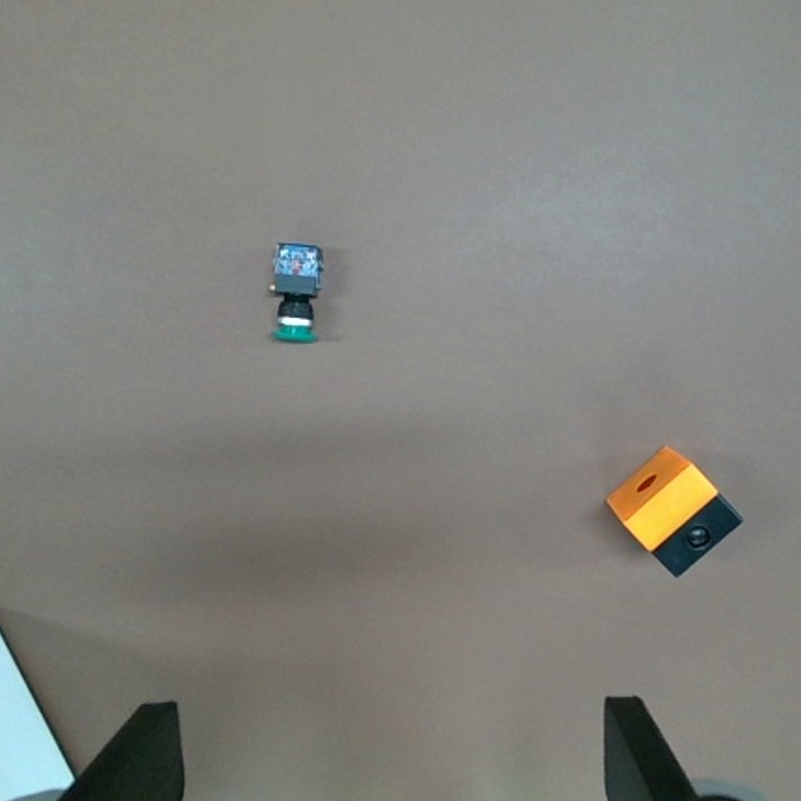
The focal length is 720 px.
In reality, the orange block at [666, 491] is 7.1 centimeters wide.
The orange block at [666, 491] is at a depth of 56.5 centimeters.
